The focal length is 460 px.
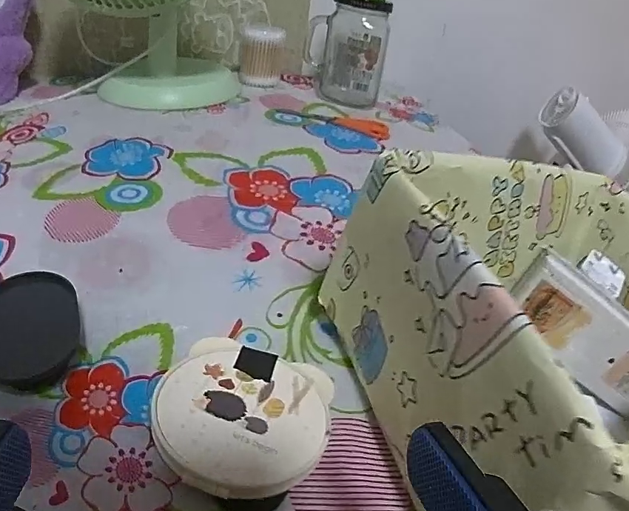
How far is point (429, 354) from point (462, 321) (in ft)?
0.075

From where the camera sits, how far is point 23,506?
0.417 ft

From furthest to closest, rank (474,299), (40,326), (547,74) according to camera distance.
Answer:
(547,74)
(40,326)
(474,299)

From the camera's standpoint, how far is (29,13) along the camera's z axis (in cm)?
43.2

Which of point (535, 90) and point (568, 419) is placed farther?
point (535, 90)

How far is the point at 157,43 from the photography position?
0.456m

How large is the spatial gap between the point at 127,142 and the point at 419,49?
502 millimetres

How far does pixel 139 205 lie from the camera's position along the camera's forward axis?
29.8 centimetres

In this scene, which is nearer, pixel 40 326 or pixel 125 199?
pixel 40 326

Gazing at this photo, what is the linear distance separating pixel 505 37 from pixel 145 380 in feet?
2.567

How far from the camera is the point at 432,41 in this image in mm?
664

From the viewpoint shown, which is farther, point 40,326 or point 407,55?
point 407,55

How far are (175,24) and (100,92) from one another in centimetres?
11.9

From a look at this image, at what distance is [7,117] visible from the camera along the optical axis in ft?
1.332

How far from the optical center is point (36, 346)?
0.170 m

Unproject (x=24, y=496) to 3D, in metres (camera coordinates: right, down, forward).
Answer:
(-0.107, 0.093, 0.130)

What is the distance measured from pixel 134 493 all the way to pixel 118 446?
0.023 m

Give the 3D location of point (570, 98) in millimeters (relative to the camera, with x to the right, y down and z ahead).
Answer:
(430, -256, 630)

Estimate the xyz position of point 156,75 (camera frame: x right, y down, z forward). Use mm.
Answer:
(-175, -215, 482)

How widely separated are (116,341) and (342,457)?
119 mm

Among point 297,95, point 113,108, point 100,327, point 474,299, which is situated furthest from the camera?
point 297,95

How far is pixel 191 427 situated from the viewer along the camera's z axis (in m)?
0.160

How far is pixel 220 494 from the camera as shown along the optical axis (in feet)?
0.465
